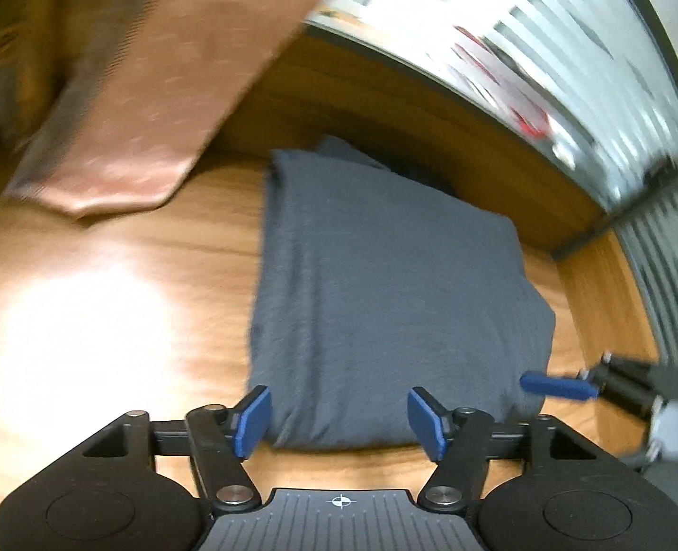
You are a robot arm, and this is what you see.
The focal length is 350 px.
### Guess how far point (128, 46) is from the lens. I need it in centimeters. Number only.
15.3

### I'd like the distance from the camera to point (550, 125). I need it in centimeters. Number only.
27.4

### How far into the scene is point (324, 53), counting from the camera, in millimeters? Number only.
207

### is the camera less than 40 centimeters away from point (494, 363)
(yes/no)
yes

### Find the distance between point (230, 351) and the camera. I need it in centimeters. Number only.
20.9

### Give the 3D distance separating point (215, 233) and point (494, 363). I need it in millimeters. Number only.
235

